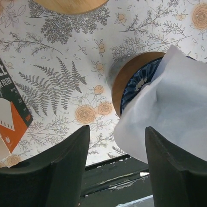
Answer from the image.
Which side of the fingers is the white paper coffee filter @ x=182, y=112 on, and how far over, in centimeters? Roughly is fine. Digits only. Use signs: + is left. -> -6
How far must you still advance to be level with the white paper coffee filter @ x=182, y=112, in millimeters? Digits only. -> 23
